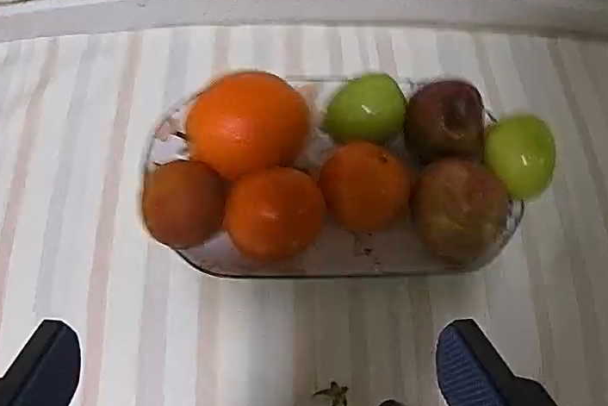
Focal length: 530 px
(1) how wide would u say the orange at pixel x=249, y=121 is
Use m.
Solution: about 0.083m
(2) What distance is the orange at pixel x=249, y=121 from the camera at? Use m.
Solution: about 0.329m
